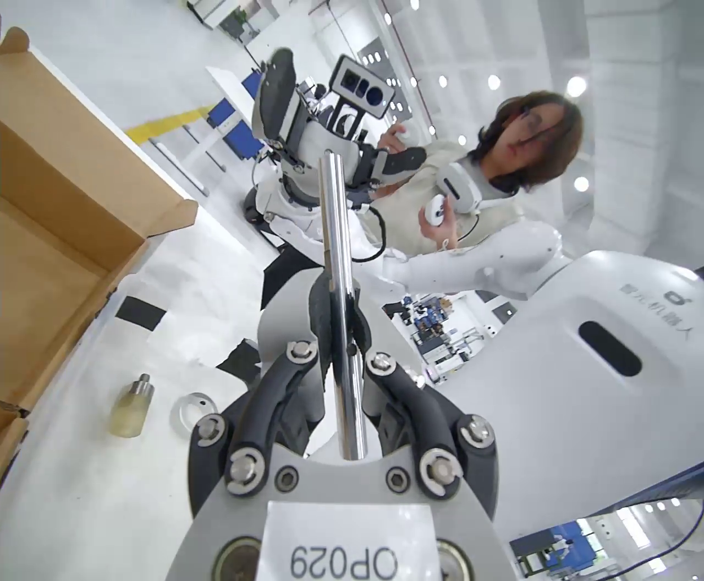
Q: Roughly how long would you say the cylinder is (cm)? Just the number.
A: 5.6
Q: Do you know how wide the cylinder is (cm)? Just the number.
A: 2.9
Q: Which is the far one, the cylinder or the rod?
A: cylinder
